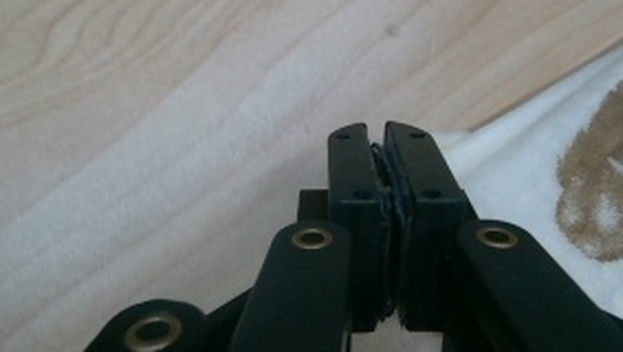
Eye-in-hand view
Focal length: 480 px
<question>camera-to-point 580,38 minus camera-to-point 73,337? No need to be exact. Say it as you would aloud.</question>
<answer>Thirty-five millimetres.</answer>
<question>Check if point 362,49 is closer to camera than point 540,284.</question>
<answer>No.</answer>
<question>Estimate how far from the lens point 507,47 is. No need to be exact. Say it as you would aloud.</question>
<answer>One hundred thirty-eight millimetres.</answer>
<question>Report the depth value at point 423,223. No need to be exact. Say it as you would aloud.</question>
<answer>Eighty millimetres.</answer>
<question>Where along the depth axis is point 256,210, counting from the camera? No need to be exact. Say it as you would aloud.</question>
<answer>One hundred eighteen millimetres.</answer>
